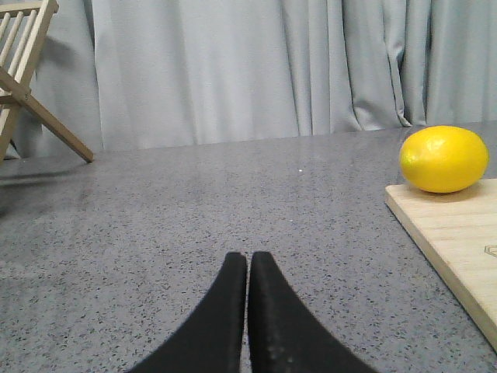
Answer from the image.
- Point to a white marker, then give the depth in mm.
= not in frame
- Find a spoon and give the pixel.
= can't see any spoon
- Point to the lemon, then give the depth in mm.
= (443, 158), 338 mm
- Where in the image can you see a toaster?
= can't see any toaster
